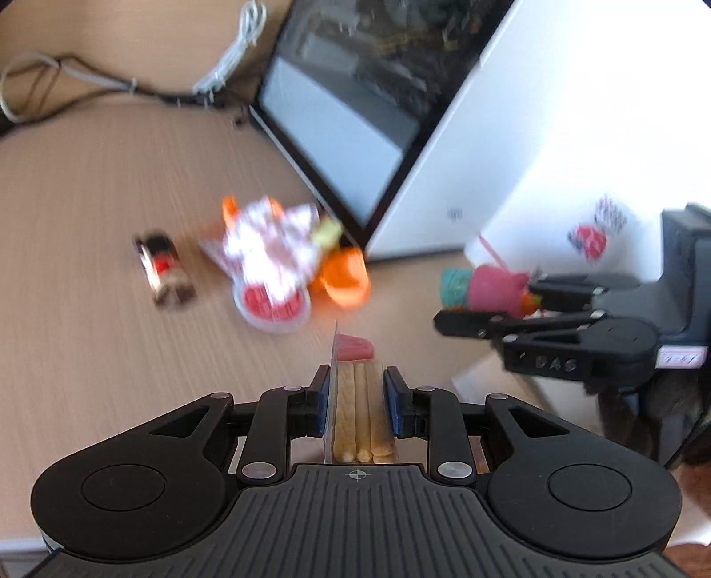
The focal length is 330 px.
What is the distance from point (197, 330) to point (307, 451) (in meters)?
0.10

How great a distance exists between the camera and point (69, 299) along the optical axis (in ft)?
0.54

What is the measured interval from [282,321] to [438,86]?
0.675 feet

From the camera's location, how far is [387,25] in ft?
0.75

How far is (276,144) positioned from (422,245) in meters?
0.23

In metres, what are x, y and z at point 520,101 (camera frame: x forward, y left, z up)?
(0.234, -0.143, 0.169)

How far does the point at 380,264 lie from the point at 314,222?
0.10 m

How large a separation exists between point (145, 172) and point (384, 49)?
10.50 inches

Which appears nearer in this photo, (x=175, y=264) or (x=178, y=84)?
(x=175, y=264)

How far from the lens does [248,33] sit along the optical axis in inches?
14.93

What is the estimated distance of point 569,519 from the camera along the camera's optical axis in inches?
1.61

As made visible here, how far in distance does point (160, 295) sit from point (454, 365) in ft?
0.77

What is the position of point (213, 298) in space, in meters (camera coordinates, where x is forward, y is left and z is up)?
(0.222, 0.101, -0.003)

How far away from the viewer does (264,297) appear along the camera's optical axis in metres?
0.22

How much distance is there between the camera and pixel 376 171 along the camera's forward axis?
0.886ft

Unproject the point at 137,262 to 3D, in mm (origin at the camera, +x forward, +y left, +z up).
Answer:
(212, 164, 23)

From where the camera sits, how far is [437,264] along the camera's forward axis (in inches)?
14.49

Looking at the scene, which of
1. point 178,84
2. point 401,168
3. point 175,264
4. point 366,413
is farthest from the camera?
point 178,84

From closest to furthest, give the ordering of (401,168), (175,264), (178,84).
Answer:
(175,264), (401,168), (178,84)

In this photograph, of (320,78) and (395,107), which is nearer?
(395,107)

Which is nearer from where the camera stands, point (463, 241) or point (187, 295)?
point (187, 295)

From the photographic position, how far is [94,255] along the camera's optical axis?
7.76 inches

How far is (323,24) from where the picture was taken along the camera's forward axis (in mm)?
295
